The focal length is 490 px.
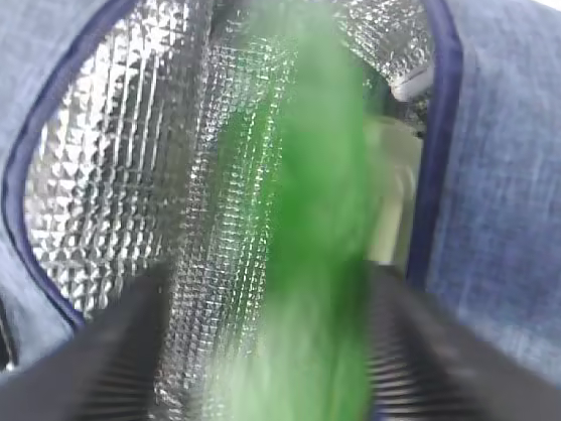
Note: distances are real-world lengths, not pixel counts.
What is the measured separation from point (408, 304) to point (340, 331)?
0.085 ft

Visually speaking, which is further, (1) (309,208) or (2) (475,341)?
(1) (309,208)

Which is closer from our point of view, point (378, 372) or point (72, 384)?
point (72, 384)

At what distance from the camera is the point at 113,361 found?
78 millimetres

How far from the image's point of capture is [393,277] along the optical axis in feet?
0.347

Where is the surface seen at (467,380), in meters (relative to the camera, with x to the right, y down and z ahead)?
(0.027, 0.024, 0.073)

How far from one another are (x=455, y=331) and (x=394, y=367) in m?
0.012

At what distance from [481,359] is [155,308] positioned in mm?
58

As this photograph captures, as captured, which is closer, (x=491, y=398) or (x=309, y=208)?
(x=491, y=398)

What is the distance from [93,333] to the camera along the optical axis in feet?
0.281

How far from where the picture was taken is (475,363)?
0.257 feet

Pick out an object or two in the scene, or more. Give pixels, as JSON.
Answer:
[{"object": "cucumber", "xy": [306, 274]}]

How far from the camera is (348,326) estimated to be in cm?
11.9

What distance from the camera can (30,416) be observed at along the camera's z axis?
0.063 m

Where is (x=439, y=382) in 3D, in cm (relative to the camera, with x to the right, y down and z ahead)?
(2.3, 2.5, 7.4)

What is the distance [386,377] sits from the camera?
0.092m

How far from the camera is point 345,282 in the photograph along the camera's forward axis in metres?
0.120
